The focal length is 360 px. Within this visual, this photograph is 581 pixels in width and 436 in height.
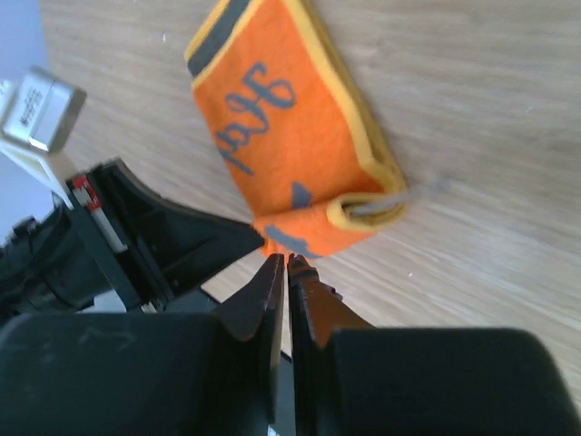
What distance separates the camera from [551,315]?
0.634 ft

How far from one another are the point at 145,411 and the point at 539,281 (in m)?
0.221

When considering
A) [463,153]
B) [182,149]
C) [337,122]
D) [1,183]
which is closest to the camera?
[463,153]

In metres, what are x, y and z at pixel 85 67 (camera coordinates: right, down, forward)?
(-0.280, -0.203, 0.477)

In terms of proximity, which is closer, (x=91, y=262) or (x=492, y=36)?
(x=492, y=36)

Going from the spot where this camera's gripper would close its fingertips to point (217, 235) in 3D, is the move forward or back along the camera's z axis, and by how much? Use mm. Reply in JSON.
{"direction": "forward", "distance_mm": 110}

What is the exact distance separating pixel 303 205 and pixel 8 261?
0.621ft

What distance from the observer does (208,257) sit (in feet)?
0.851

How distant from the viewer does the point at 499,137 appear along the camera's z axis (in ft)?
0.615

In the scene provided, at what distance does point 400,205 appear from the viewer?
0.739 ft

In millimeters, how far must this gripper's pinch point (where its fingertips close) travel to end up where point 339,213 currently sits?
76

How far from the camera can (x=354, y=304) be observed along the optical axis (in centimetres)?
28.2

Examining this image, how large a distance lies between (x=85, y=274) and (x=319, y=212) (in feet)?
0.493

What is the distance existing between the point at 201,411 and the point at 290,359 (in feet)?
1.098

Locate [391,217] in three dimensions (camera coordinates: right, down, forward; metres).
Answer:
(0.063, 0.000, 0.224)

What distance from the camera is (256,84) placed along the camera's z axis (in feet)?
0.877

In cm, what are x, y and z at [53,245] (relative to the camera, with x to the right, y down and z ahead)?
(-14.4, 1.7, 21.2)

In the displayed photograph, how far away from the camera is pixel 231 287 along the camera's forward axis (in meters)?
0.388

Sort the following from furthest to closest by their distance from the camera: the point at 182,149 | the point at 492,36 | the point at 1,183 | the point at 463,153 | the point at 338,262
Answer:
1. the point at 1,183
2. the point at 182,149
3. the point at 338,262
4. the point at 463,153
5. the point at 492,36

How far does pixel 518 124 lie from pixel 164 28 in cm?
32.4

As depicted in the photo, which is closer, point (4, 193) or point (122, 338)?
point (122, 338)

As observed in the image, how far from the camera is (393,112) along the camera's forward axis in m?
0.222

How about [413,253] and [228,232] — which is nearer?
[413,253]

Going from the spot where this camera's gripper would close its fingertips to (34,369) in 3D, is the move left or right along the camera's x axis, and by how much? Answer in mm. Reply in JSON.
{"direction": "left", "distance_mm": 20}

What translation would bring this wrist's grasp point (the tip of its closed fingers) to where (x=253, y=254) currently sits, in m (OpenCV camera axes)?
(-0.035, 0.018, 0.199)

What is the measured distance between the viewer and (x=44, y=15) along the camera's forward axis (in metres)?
0.521

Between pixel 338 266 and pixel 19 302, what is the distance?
8.31 inches
